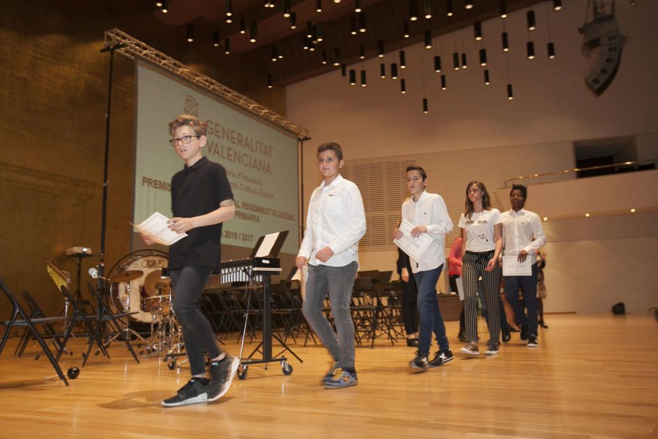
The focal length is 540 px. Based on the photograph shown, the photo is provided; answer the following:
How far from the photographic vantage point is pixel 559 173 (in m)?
12.3

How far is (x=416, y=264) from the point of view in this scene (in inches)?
148

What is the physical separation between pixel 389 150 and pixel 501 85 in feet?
10.9

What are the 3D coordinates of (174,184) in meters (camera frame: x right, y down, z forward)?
(-0.76, -0.17, 2.69)

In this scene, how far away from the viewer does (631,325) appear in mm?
7730

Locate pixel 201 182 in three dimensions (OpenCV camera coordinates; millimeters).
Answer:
(-604, -175, 2580)

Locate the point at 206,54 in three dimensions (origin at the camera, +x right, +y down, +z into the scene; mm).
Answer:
(-2733, -3688, 12178)

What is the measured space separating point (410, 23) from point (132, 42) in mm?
7454

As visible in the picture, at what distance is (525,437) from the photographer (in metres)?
1.72

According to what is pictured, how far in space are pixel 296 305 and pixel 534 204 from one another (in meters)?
7.34

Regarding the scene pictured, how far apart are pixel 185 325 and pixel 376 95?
13113 millimetres

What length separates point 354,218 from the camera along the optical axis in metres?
3.05

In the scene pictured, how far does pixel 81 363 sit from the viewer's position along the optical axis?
4599 millimetres

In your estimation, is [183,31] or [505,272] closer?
[505,272]

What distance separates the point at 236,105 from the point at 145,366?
6.96 metres

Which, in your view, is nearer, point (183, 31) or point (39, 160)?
point (39, 160)

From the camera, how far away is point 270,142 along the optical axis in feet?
37.1

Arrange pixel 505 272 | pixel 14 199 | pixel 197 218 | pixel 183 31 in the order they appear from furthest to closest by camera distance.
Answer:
pixel 183 31
pixel 14 199
pixel 505 272
pixel 197 218

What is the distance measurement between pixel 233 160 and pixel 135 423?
8.09 m

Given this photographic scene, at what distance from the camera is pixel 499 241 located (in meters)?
4.33

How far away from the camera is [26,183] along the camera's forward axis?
822 cm

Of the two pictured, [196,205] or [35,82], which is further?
[35,82]

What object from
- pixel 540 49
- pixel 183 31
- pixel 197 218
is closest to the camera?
pixel 197 218
